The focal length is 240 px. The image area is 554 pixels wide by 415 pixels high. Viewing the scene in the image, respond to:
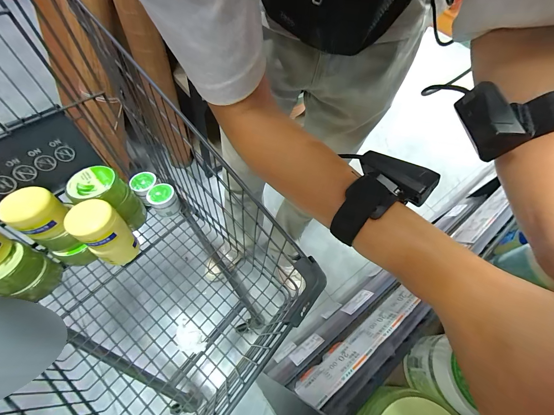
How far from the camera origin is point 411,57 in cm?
43.4

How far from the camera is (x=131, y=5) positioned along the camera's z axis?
689 mm

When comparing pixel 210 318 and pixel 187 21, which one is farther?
pixel 210 318

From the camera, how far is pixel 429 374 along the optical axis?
226mm

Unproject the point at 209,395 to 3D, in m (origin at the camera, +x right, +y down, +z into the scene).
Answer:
(-0.118, 0.331, 0.429)

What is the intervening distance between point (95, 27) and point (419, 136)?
4.458ft

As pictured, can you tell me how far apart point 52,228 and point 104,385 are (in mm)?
311

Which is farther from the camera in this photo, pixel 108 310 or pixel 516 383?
pixel 108 310

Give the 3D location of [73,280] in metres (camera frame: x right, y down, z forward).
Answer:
(-0.453, 0.163, 0.542)

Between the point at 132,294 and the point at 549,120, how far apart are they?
68.5 cm

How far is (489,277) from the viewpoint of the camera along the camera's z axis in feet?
0.560

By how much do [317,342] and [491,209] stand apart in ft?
1.408

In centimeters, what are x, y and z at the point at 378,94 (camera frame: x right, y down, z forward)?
(18.4, -20.6, 44.3)

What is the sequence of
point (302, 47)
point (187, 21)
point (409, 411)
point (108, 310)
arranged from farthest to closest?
point (108, 310), point (302, 47), point (409, 411), point (187, 21)

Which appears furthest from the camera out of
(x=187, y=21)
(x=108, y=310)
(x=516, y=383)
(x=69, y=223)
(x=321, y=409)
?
(x=108, y=310)

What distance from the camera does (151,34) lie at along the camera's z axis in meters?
0.749

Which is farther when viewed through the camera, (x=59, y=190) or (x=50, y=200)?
(x=59, y=190)

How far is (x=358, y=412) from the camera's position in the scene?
213 millimetres

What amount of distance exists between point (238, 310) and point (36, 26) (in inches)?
25.69

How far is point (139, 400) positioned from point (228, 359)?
160 mm

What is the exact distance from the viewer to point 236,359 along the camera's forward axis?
463 mm

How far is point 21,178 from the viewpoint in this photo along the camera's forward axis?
0.476 meters
